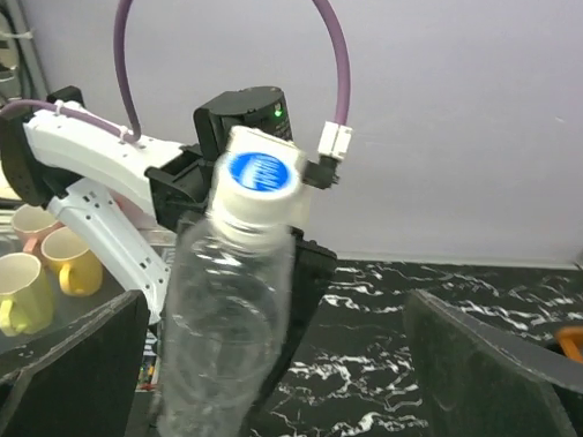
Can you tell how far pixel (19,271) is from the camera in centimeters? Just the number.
64.6

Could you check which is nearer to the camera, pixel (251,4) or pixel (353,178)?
pixel (251,4)

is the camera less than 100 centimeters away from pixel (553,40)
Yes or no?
Yes

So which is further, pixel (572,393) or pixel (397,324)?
pixel (397,324)

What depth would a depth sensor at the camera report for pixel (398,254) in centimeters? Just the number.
88.8

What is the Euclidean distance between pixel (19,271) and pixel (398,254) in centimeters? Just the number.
65.7

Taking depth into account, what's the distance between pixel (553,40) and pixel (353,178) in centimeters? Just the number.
35.7

